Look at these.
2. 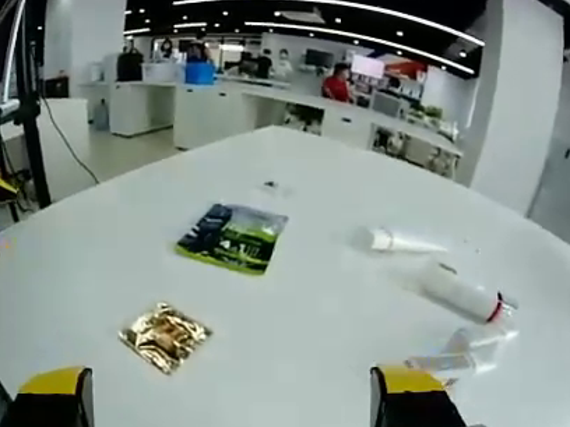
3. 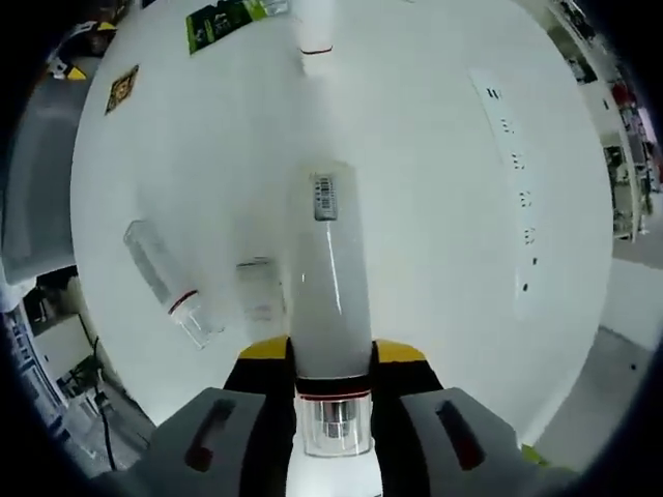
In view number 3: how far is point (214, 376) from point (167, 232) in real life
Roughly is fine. 15 centimeters.
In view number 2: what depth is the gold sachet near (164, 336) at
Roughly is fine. 23 centimeters.
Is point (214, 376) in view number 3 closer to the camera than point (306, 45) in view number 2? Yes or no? Yes.
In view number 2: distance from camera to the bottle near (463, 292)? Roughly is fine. 33 centimeters.
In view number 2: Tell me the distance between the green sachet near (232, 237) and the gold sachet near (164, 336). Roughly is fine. 18 centimeters.
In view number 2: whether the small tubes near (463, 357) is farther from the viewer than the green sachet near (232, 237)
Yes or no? No.
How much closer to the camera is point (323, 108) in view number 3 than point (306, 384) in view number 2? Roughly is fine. 7 centimeters.
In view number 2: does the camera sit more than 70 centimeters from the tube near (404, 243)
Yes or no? No.
